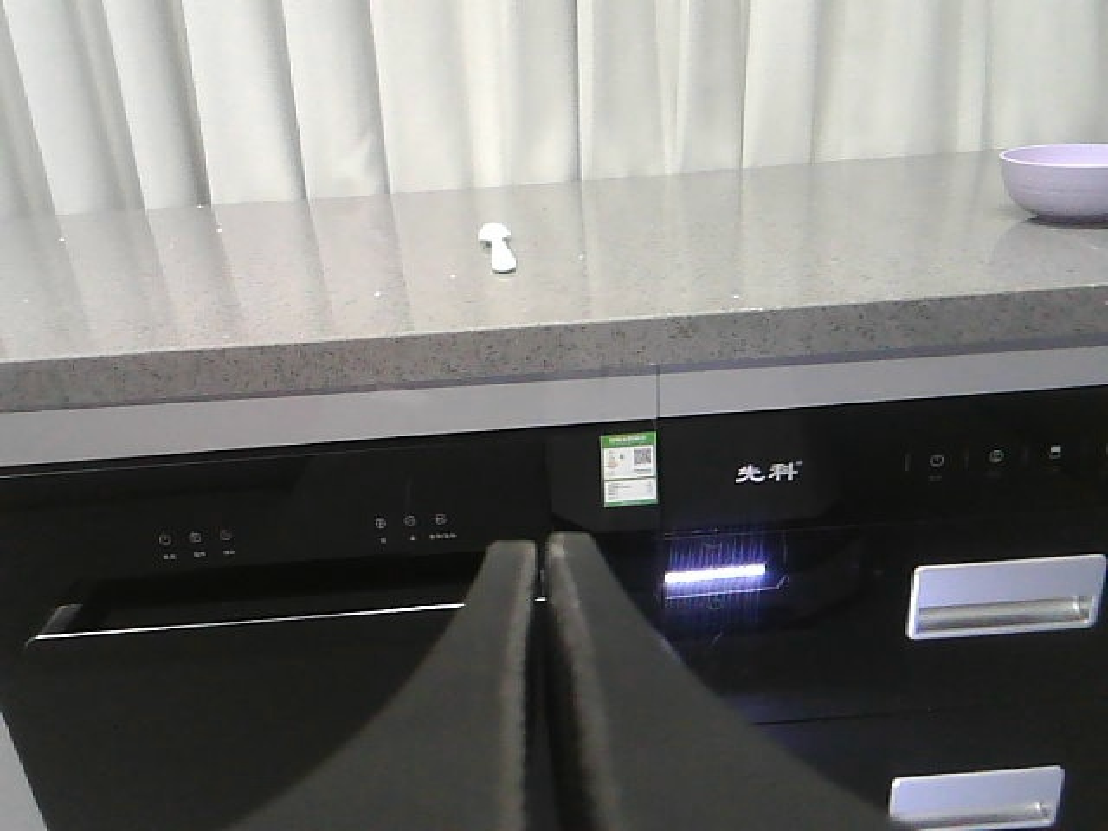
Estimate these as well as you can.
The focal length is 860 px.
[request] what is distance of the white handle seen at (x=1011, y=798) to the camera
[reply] It's roughly 82.9 cm from the lens.
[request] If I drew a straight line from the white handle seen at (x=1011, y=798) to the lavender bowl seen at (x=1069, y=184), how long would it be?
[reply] approx 57.5 cm
